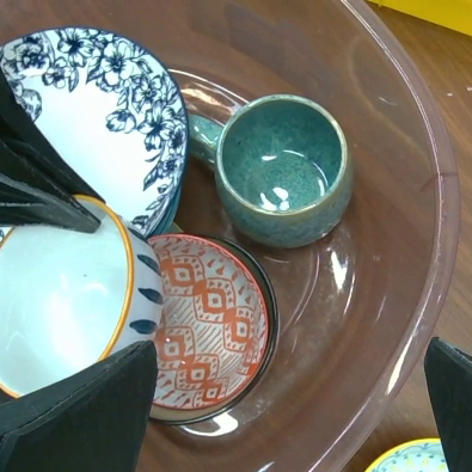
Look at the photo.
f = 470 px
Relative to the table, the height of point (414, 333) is 15.9 cm.
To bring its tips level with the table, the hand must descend 25.2 cm.
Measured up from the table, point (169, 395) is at 7.4 cm.
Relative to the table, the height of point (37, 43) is 7.0 cm.
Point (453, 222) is 16.0 cm above the table.
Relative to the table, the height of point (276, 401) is 0.0 cm.
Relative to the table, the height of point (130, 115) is 6.8 cm.
